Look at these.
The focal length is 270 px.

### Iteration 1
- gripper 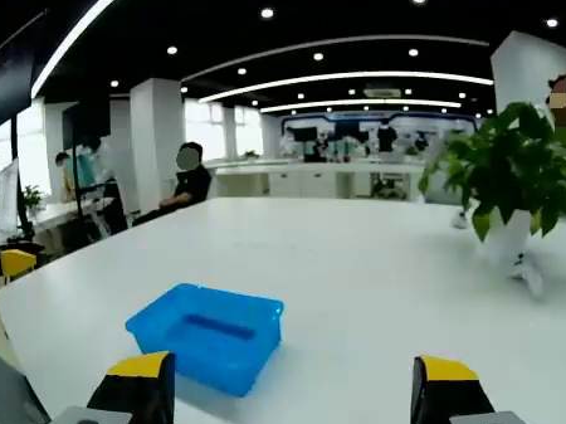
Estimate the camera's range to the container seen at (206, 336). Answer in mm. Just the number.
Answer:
314
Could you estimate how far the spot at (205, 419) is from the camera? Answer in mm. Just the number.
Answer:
188

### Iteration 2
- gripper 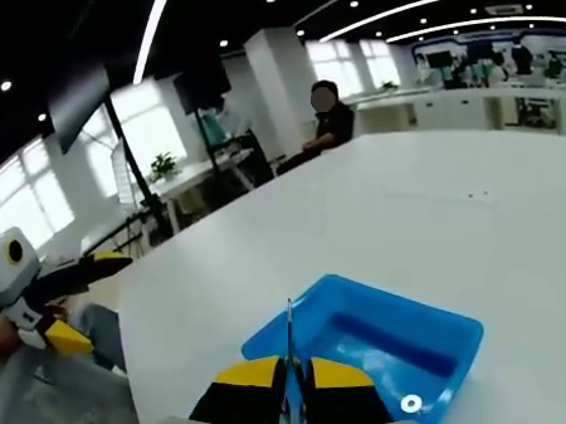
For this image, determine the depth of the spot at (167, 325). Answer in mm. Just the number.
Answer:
364
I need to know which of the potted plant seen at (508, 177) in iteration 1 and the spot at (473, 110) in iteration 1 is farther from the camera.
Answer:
spot at (473, 110) in iteration 1
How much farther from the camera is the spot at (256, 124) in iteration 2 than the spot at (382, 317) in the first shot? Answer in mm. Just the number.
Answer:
4292

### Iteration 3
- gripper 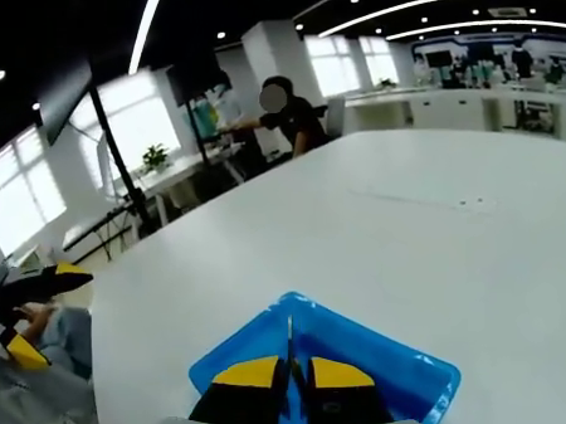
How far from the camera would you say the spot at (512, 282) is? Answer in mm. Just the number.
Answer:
198
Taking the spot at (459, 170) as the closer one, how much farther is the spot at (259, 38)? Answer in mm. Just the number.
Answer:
2946
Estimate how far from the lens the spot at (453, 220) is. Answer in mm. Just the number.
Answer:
335
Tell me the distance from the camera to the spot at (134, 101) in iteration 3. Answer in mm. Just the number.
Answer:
3526

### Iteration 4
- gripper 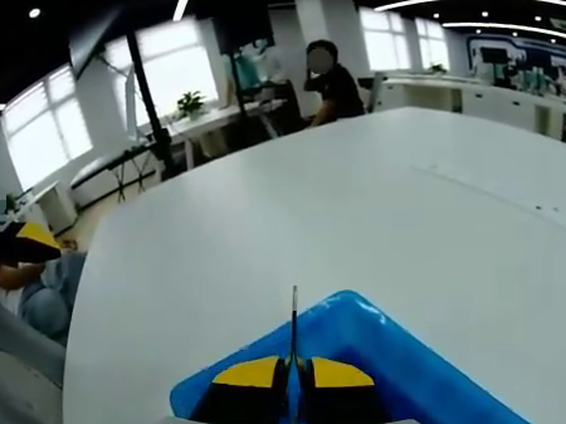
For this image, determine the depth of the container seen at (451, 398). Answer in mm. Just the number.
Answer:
85
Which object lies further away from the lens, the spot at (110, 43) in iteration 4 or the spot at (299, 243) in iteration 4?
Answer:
spot at (110, 43) in iteration 4
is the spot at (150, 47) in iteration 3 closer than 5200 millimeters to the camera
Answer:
yes
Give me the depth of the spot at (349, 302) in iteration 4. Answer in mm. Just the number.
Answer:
142
